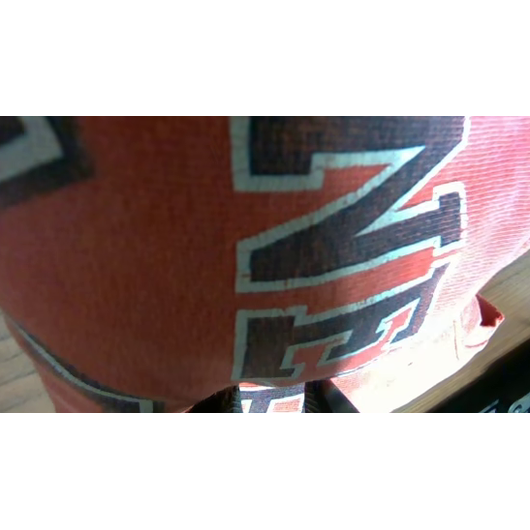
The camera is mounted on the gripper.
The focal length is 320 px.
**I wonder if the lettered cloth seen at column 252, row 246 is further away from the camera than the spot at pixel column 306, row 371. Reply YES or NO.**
NO

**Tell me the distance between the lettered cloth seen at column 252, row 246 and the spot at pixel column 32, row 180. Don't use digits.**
four centimetres

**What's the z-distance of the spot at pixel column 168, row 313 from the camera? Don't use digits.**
six centimetres

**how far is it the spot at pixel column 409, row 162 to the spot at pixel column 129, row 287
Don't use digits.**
six centimetres

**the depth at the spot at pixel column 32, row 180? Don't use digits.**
five centimetres

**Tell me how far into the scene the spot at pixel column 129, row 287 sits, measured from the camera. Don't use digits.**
six centimetres

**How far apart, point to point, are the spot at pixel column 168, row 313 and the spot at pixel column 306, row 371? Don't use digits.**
four centimetres

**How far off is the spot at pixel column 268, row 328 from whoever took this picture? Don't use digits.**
seven centimetres

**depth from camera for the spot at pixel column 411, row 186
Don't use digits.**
six centimetres

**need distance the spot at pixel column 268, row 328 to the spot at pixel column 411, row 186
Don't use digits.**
four centimetres

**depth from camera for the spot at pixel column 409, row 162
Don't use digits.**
six centimetres

